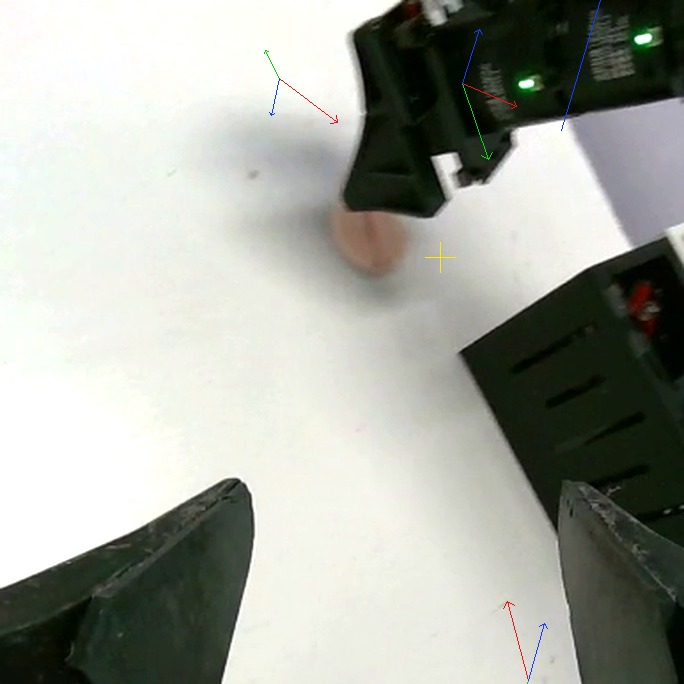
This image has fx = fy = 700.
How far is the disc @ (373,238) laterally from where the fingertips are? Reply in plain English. The arm's lateral step to align the jaws with the disc @ (373,238) is 35 mm to the left.
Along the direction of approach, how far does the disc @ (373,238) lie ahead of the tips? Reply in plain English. In the gripper's forward direction, the gap from the tips to the disc @ (373,238) measures 318 mm.
